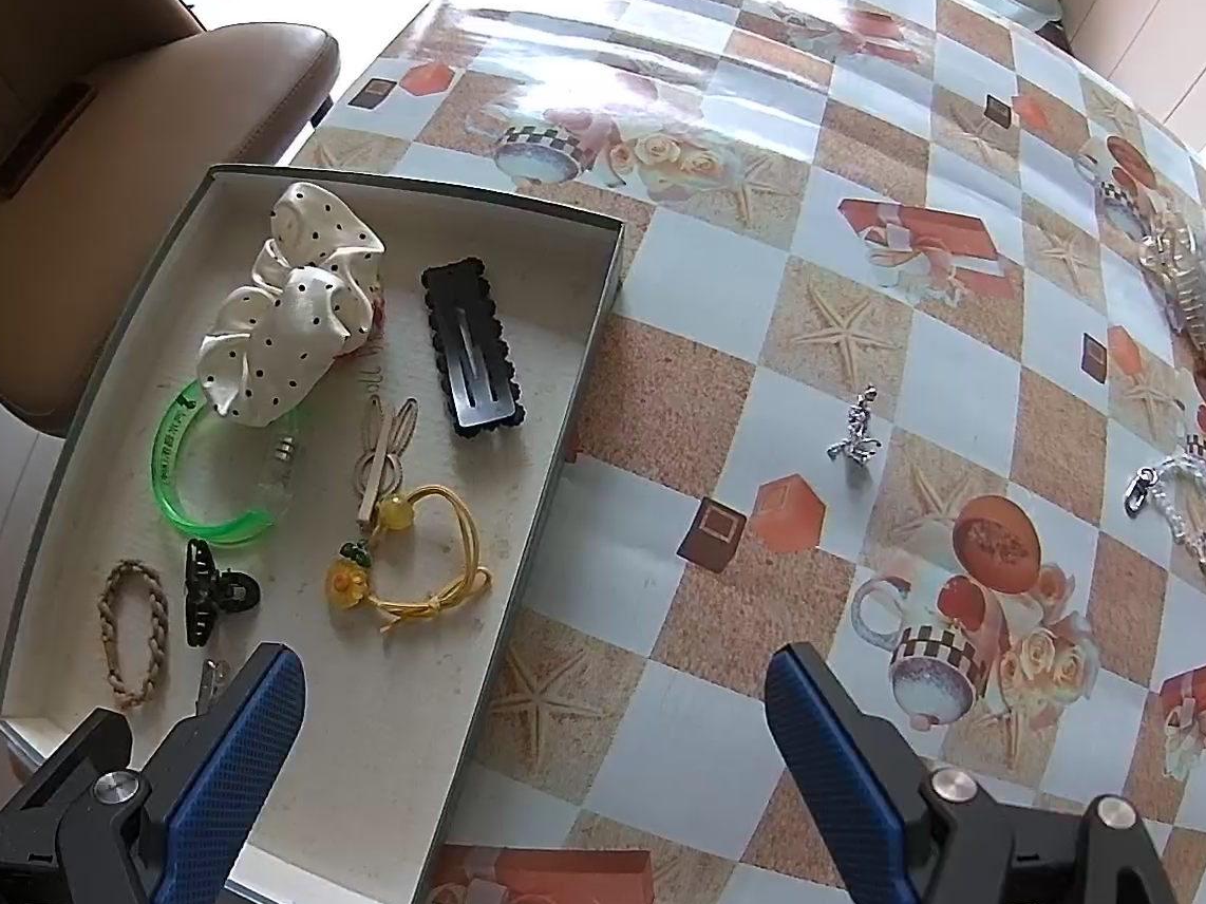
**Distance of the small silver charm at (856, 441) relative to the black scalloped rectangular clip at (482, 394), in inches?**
6.1 in

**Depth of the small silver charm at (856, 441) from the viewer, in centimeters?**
24.5 cm

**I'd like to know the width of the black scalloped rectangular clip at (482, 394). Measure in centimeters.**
2.8 cm

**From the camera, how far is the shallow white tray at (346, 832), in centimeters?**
21.9 cm

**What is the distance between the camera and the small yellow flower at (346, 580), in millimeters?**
235 mm

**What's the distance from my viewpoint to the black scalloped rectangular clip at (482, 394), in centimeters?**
25.1 cm

